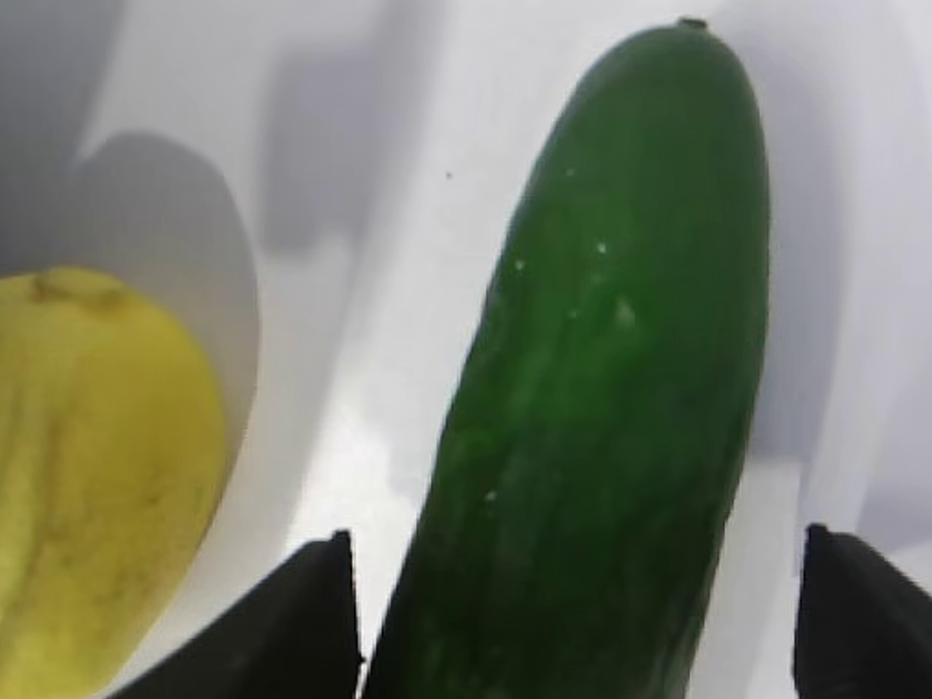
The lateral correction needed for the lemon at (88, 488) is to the left.
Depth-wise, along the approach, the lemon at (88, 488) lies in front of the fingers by 0.6 centimeters.
